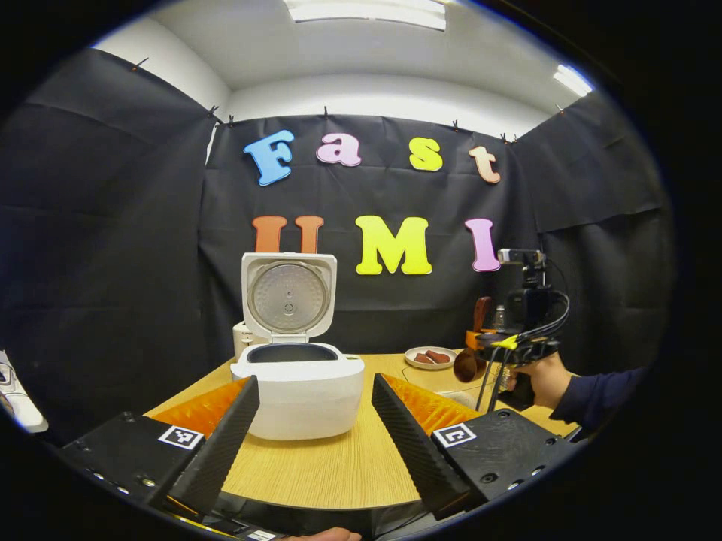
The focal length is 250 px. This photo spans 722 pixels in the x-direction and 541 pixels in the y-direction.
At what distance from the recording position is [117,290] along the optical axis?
48.4 cm

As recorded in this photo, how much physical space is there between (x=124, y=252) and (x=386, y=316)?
1092mm

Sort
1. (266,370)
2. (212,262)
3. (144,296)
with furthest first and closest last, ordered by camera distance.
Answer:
(212,262)
(144,296)
(266,370)

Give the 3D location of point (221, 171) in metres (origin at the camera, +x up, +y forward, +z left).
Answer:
(0.563, 0.938, 0.661)

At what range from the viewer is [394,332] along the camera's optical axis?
1027 mm

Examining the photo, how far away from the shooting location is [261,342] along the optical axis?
62.8 cm

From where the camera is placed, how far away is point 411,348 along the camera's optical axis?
102.8cm

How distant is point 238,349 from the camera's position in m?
0.619

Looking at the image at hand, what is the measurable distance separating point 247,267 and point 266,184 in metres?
0.698

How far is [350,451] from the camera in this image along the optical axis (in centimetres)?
30.0

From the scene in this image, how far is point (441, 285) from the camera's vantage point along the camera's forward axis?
3.513 ft

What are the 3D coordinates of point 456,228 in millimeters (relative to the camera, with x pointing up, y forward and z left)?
(236, 1115, -479)

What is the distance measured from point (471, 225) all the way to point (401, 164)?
490 millimetres

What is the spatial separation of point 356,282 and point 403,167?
0.695m

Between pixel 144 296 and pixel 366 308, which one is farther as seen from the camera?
pixel 366 308

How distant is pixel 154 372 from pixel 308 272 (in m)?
0.782

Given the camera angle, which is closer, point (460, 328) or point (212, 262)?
point (212, 262)

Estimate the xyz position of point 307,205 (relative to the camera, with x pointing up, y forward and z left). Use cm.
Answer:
(33.7, 103.2, 23.6)

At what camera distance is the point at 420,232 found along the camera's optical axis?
109.6 cm

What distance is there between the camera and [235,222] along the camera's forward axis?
0.953 metres

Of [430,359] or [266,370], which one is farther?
[430,359]

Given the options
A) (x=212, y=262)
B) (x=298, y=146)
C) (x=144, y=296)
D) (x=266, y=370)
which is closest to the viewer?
(x=266, y=370)

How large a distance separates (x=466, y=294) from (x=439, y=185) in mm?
623
